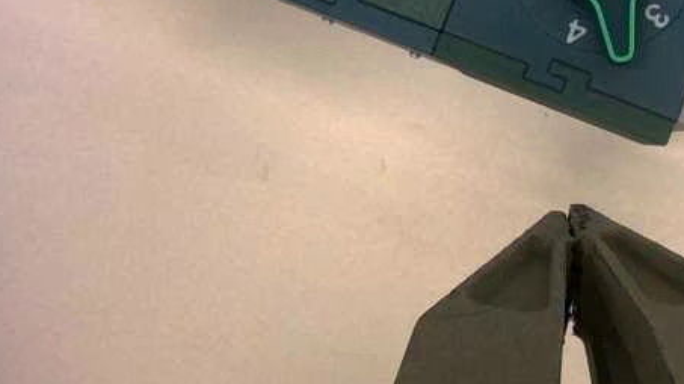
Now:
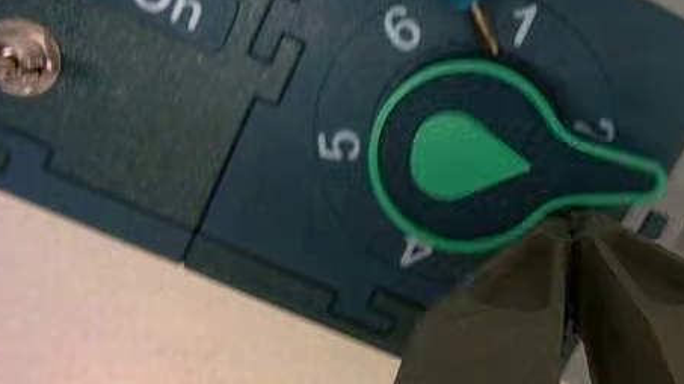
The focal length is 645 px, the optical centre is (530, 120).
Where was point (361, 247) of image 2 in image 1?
[541, 33]
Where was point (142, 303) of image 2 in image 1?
[371, 180]
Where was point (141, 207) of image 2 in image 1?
[410, 19]
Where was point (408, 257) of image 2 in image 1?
[571, 37]
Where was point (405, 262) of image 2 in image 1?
[569, 40]
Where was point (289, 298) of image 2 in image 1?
[497, 71]
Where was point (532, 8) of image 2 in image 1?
out of view
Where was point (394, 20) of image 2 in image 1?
out of view
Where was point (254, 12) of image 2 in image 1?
out of view
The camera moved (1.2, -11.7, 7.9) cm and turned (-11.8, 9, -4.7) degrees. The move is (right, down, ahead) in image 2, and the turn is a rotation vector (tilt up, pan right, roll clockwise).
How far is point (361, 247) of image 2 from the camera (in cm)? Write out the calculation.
In image 1: (541, 33)
Lens distortion: small
Corrected for the turn = (541, 33) rotated by (11.8, -9, 4.7) degrees = (450, -113)
Disparity in y = -113 - 247 = -360 px
Pixels from centre = -113 - 120 = -233 px
Depth = (focal length × move down - pixels from centre × move ahead) / disparity = (645 × (-11.7) - (-233) × 7.9) / (-360) = (-7546.5 - (-1840.7)) / (-360) = -5705.8 / (-360) = 15.8 cm
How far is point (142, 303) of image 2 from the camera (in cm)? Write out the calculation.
In image 1: (371, 180)
Lens distortion: small
Corrected for the turn = (371, 180) rotated by (11.8, -9, 4.7) degrees = (258, 28)
Disparity in y = 28 - 303 = -275 px
Pixels from centre = 28 - 120 = -92 px
Depth = (focal length × move down - pixels from centre × move ahead) / disparity = (645 × (-11.7) - (-92) × 7.9) / (-275) = (-7546.5 - (-726.8)) / (-275) = -6819.7 / (-275) = 24.8 cm
